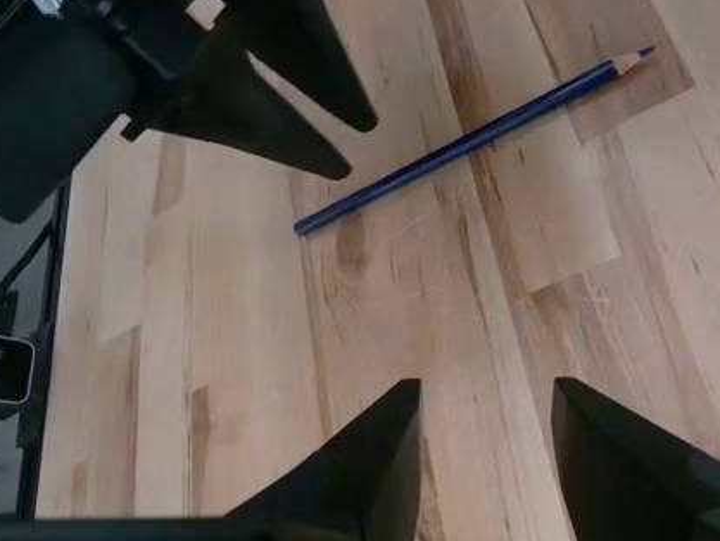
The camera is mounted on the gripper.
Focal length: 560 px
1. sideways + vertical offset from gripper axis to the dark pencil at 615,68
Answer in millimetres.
Right 56 millimetres, up 65 millimetres.
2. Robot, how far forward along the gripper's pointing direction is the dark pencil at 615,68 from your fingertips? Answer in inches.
Approx. 5.3 inches.
